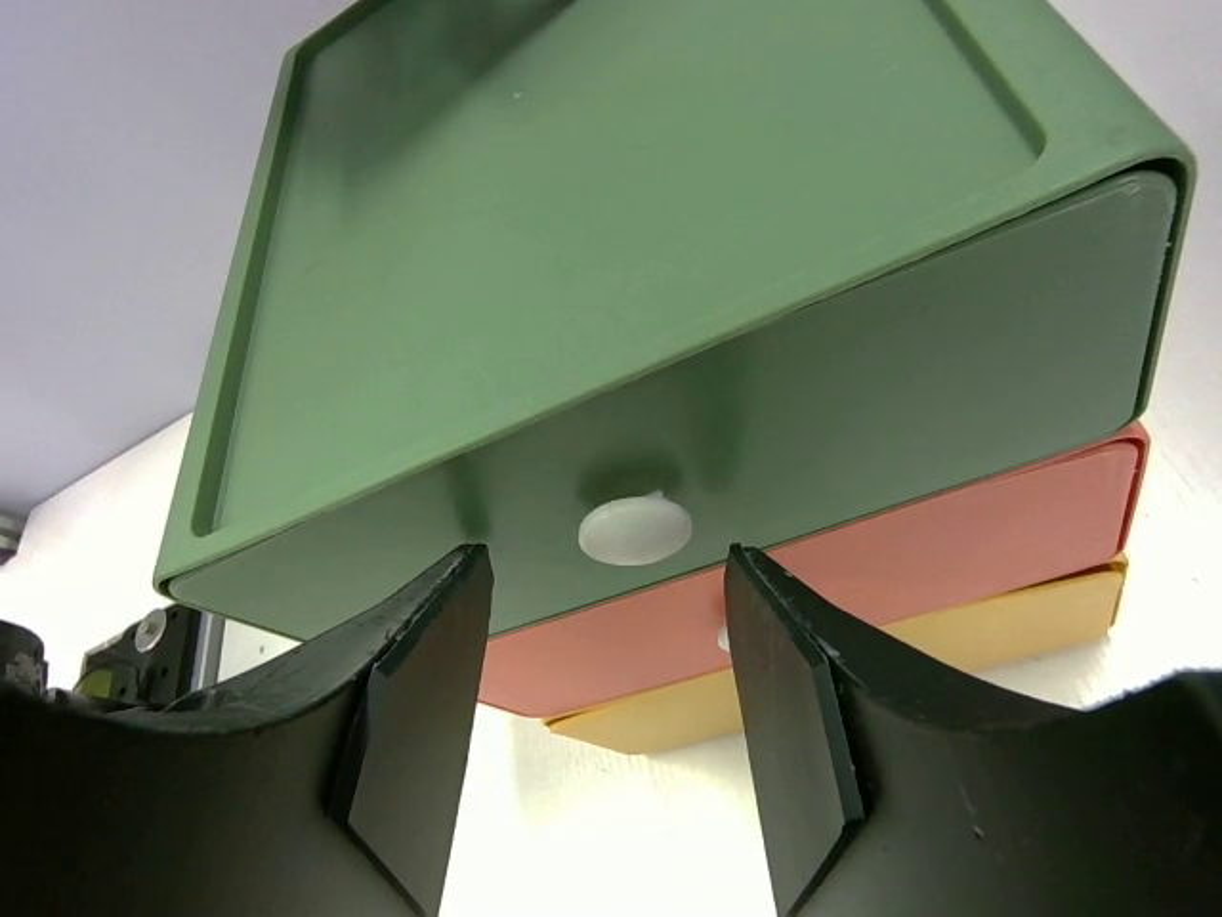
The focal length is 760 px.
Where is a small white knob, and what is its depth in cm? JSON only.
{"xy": [638, 530], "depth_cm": 14.2}
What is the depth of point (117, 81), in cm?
42.5
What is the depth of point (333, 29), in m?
0.248
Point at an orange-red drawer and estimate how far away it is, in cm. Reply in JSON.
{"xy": [1051, 520], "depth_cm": 17.4}
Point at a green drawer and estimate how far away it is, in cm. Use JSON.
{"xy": [799, 268], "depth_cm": 11.4}
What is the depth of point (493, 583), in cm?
15.3
